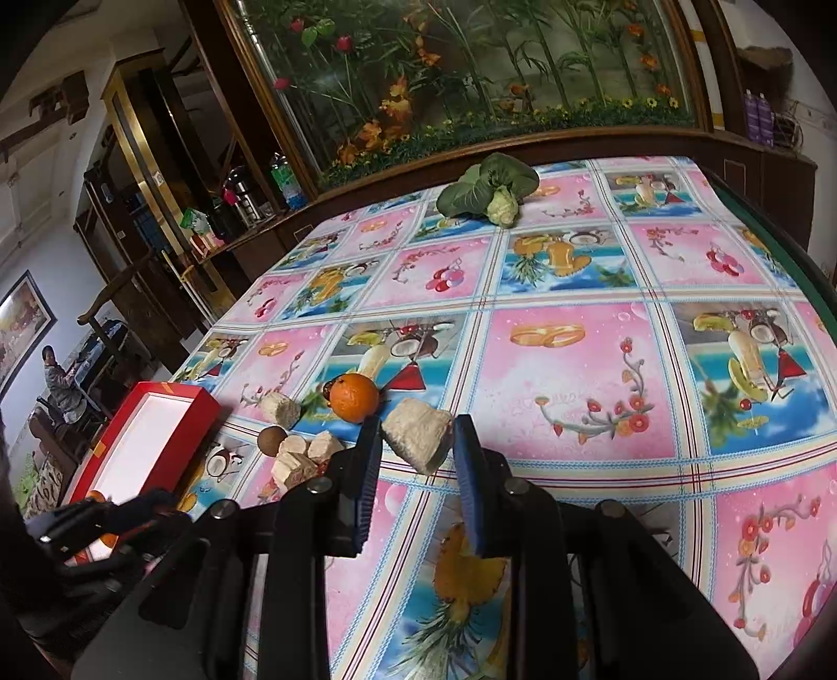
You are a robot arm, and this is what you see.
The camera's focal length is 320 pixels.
Question: Is the orange at (353,395) wider than 1 cm in width? Return a boolean.
Answer: True

Question: What is the camera-frame offset (left/right, up/down, forward/back) of the round brown fruit at (268,440) relative to the orange at (353,395)? Measure in centimeters. Round it. Use signs: + is right and down and forward.
Answer: [-7, 4, 1]

